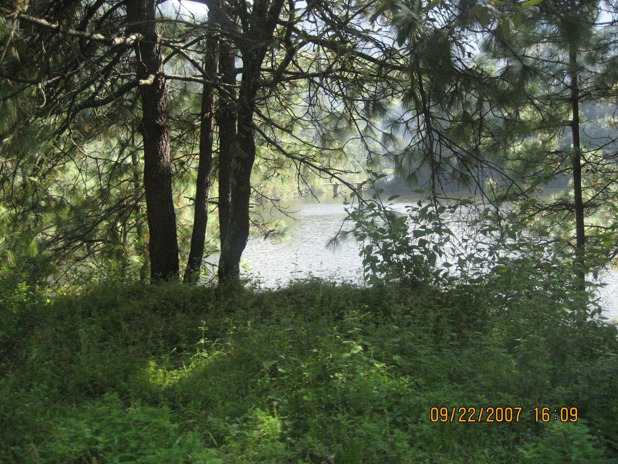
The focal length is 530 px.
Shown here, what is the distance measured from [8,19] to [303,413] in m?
3.94

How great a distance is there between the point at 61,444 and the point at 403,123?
499 centimetres

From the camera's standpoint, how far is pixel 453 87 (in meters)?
5.40

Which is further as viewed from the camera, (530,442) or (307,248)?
(307,248)

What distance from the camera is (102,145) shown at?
10070mm

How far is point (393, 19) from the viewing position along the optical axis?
411 cm

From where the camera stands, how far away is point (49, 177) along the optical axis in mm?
8055

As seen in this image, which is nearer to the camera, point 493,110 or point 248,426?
point 248,426

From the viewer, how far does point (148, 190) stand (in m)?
6.51

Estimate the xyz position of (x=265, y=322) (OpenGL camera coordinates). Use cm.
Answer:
(-38, -79, -468)

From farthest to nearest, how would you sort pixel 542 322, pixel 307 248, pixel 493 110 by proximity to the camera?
pixel 307 248 > pixel 493 110 > pixel 542 322

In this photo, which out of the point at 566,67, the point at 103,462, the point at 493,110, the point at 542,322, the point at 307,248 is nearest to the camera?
the point at 103,462

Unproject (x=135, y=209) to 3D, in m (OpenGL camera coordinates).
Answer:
(-3.03, 0.39, -9.29)

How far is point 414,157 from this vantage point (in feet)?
20.4

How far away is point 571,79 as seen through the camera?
7996mm

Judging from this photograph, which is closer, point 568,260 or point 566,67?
point 568,260

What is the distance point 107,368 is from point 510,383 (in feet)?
9.11

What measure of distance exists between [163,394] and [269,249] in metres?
10.5

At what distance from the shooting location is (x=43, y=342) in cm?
437

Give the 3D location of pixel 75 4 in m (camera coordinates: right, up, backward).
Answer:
(-2.35, 2.28, -5.34)

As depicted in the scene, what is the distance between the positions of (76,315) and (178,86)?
5.22m

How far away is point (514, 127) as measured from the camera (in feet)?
18.5

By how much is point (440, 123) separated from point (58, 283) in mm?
5434
